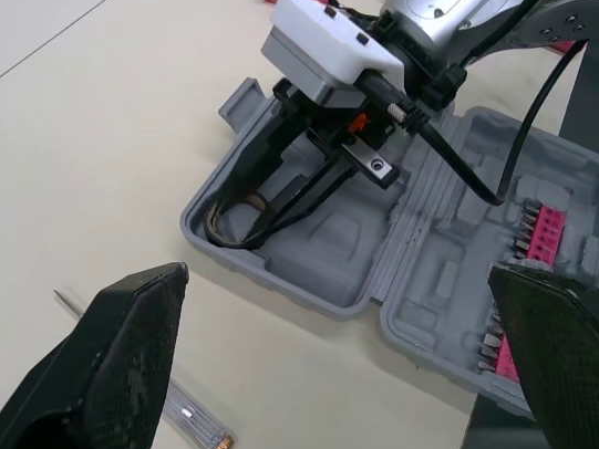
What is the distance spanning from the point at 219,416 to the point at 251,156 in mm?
141

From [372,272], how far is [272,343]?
70 mm

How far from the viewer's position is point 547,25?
0.23 meters

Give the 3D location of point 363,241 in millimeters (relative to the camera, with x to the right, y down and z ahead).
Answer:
(39, 11, 268)

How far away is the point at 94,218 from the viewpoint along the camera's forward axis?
0.877 feet

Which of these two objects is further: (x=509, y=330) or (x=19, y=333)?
(x=19, y=333)

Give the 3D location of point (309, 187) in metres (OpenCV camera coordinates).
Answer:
(0.006, -0.020, 0.244)

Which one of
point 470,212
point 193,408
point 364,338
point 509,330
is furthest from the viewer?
point 470,212

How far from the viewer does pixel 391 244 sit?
26.1cm

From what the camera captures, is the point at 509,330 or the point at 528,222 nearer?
the point at 509,330

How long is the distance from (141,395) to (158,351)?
11 millimetres

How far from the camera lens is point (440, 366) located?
22.3cm

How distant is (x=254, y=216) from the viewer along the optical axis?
26.7cm

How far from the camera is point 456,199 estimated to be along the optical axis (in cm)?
28.6

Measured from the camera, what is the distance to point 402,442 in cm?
22.4

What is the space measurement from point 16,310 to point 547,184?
1.124 feet

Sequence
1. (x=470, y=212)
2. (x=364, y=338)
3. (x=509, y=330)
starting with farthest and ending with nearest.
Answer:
(x=470, y=212) → (x=364, y=338) → (x=509, y=330)

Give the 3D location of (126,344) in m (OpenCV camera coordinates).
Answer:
(-0.027, 0.019, 0.067)

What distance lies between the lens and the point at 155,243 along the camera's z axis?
26.2 cm

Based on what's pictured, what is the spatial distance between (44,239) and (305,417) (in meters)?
0.18

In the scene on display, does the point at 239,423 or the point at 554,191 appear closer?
the point at 239,423

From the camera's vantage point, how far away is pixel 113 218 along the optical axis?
0.27 meters

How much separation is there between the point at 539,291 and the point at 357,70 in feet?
0.38
